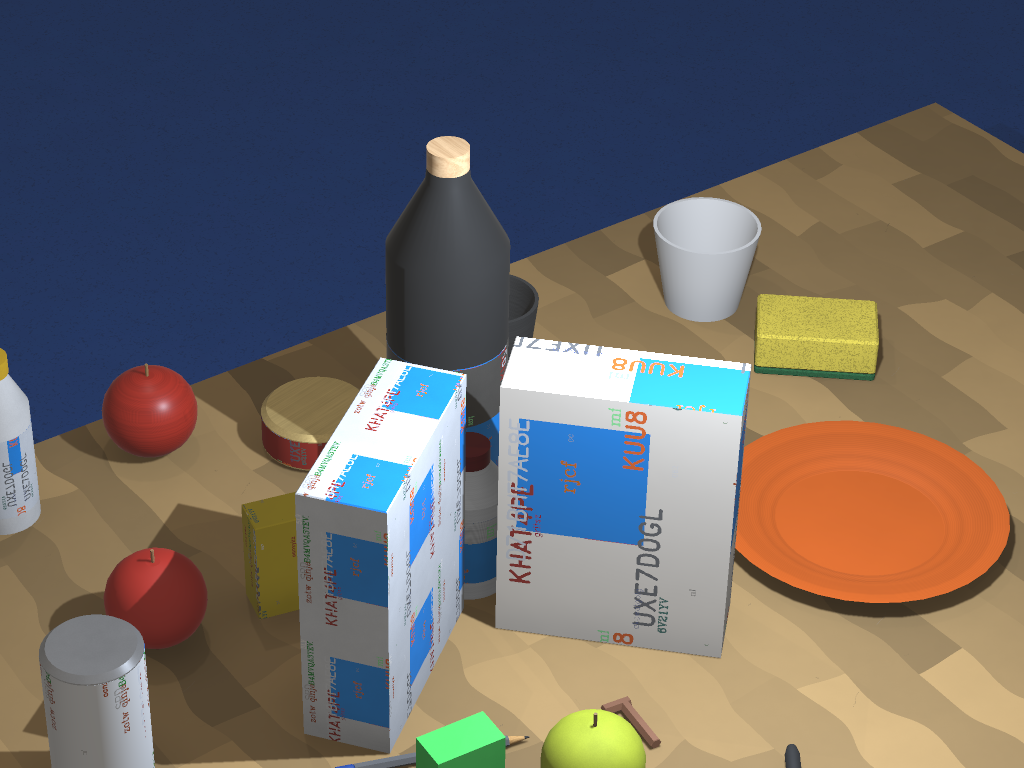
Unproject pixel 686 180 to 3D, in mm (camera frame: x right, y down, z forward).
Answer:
(242, -282, 3539)

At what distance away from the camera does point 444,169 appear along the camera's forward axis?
174.5 centimetres

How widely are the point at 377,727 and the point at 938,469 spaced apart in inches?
20.37

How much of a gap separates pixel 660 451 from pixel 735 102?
6.838ft

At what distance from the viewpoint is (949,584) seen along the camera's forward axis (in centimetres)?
184.1

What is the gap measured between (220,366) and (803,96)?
1.060 metres

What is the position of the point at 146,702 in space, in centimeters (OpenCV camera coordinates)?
(-23.3, 20.3, 163.3)

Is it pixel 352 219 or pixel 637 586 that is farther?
pixel 352 219

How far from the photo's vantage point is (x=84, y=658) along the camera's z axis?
5.250ft

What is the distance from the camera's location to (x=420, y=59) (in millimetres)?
3811

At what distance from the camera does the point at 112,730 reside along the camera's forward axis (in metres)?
1.613

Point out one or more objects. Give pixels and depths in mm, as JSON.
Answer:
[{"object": "can", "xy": [303, 418], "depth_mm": 1959}, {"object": "sponge", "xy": [816, 337], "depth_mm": 2057}]

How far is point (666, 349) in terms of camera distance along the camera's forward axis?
2106 millimetres

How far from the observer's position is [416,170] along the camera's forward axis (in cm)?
354.7

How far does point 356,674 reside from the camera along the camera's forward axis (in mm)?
1678

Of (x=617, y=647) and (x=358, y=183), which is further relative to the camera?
(x=358, y=183)

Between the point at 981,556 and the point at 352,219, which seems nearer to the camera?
the point at 981,556

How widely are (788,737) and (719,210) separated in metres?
0.575
